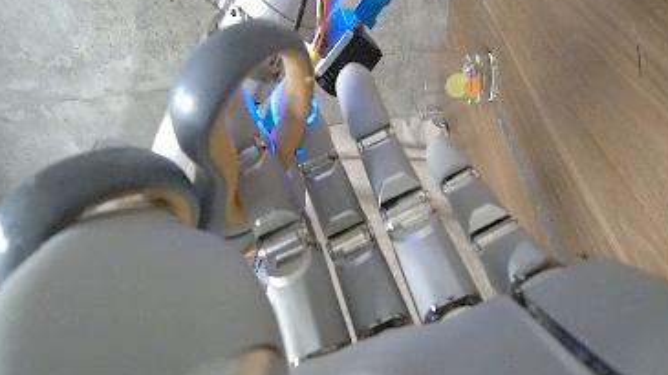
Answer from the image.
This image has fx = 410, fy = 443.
Ranking the surface at (665,22) and the surface at (571,123) by depth, the farther comes out as the surface at (571,123).
The estimated depth of the surface at (513,28) from the camera is 20.3 in.
From where the picture was taken, the surface at (130,117) is about 40.9 in away.
In this image, the depth of the surface at (538,4) is roughly 17.3 in.
The surface at (571,123) and the surface at (577,156) sit about 1.1 in from each other.
In this image, the depth of the surface at (646,32) is roughly 10.9 in.
